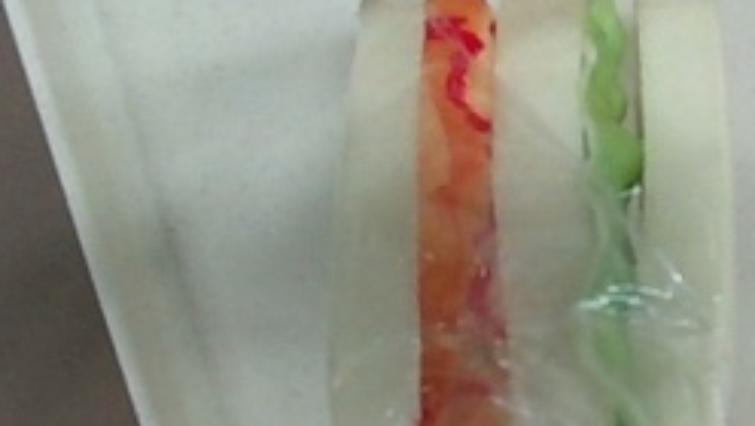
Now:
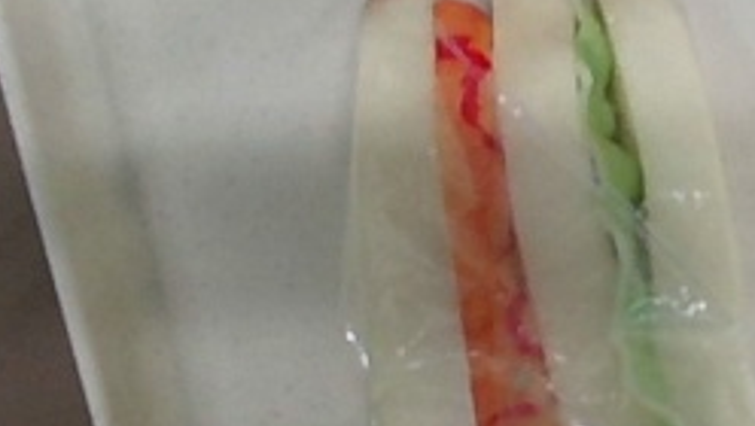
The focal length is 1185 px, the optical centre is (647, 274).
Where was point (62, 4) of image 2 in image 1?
[88, 41]
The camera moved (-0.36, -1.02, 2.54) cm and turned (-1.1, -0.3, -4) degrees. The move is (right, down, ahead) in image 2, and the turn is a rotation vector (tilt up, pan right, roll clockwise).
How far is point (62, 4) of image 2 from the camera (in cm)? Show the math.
Same point in image 1: (88, 41)
Lens distortion: small
Corrected for the turn = (88, 41) rotated by (1.1, 0.3, 4) degrees = (112, -20)
Parallax in x = 112 - 62 = 50 px
Pixels from centre = 112 - 647 = -535 px
Depth = (focal length · move right - pixels from centre · move ahead) / parallax = (1185 · (-0.36) - (-535) · 2.54) / 50 = (-426.6 - (-1358.9)) / 50 = 932.3 / 50 = 18.6 cm
